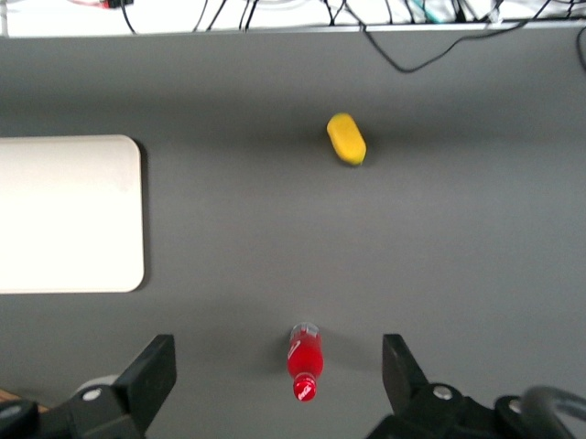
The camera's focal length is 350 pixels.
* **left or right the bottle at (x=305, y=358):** right
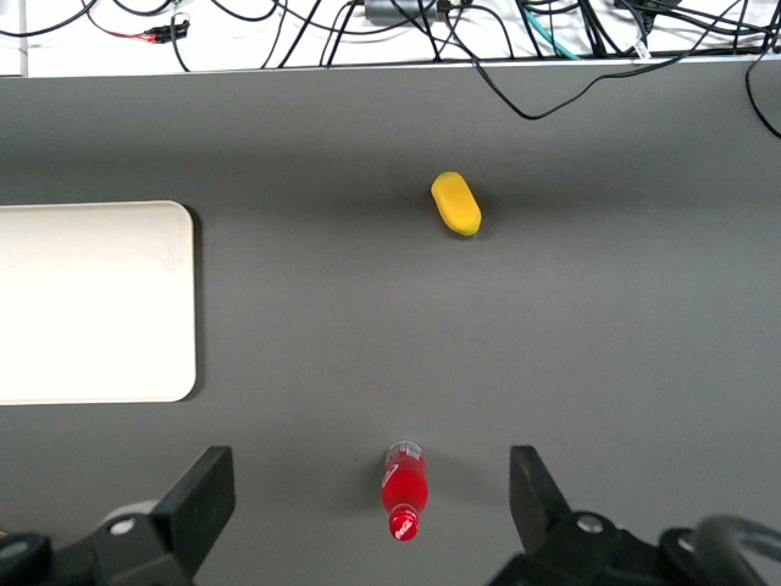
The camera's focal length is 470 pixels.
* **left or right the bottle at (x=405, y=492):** right
